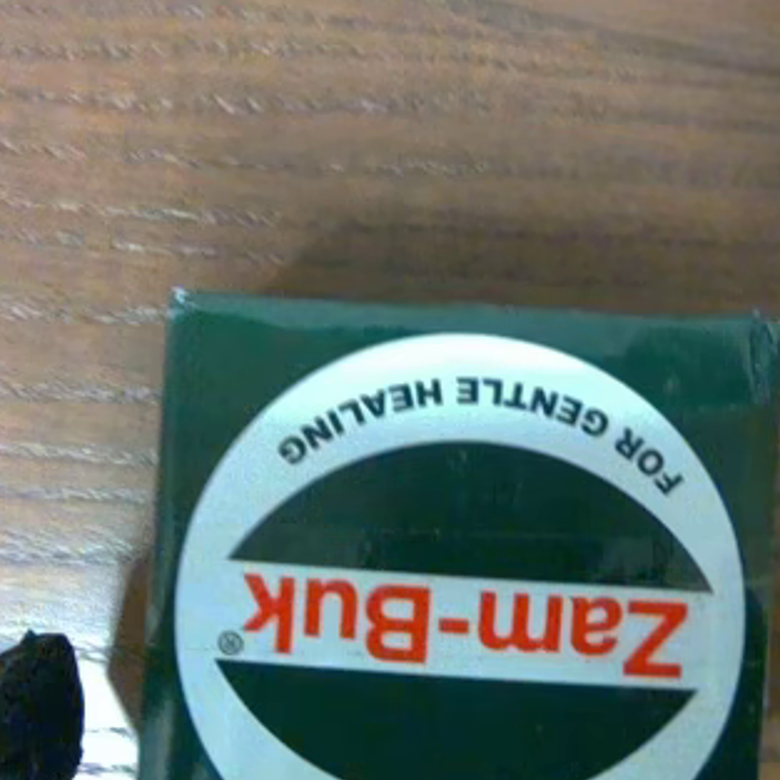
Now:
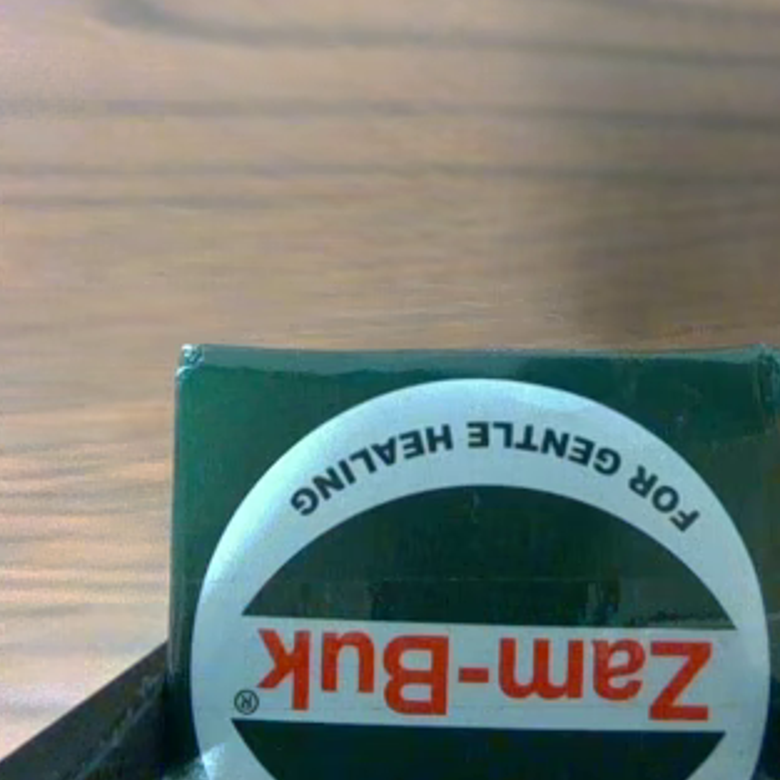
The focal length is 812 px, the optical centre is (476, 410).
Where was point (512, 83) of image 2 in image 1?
out of view
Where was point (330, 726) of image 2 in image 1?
moved
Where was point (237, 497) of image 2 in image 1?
moved
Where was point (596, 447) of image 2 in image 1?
moved
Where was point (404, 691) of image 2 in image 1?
moved
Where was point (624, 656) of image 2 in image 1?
moved
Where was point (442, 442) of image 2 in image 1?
moved
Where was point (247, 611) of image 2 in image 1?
moved
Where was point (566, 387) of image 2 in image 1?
moved
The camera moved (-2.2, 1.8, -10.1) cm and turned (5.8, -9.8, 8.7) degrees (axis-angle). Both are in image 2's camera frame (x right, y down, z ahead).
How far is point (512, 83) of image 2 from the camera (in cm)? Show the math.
In image 1: out of view, so can't triangulate
Depth by eye ≈ 21.6 cm
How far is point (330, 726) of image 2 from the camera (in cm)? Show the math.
In image 1: it moved, so can't triangulate
Depth by eye ≈ 7.6 cm
